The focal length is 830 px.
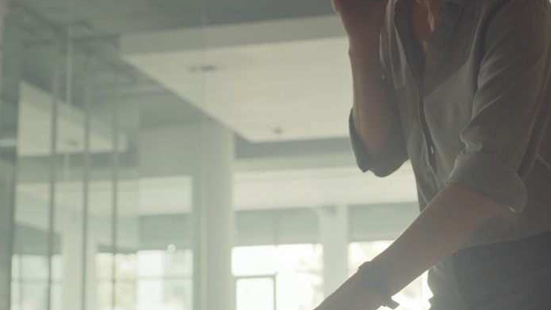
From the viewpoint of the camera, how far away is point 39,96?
498cm

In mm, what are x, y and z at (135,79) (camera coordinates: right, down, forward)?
(-823, -450, 5024)

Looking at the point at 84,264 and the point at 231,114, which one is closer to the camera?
the point at 84,264

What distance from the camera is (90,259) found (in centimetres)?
467

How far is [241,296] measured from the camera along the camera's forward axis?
13.3 metres

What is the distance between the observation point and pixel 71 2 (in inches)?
193

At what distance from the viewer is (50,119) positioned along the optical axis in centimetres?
491

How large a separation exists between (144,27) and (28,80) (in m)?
0.79

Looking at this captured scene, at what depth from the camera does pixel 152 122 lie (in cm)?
498

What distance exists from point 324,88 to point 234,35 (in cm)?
153

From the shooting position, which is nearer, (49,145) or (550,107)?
(550,107)

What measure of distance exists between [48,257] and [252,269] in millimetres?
9777

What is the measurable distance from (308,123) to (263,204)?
13.7ft

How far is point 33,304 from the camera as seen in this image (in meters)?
4.68

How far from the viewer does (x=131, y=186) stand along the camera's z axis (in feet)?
15.8

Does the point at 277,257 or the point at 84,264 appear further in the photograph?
the point at 277,257

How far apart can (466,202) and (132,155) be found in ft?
13.5

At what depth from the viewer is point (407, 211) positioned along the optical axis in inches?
514

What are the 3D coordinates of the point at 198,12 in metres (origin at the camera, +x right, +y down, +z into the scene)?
(-0.43, -0.81, 4.77)

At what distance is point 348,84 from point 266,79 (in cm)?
77

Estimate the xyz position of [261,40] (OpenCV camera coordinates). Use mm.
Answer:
(-100, -878, 6377)

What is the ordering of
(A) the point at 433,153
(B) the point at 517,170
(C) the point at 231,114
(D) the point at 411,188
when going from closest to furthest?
(B) the point at 517,170, (A) the point at 433,153, (C) the point at 231,114, (D) the point at 411,188

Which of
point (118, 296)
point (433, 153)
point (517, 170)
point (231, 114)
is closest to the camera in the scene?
point (517, 170)
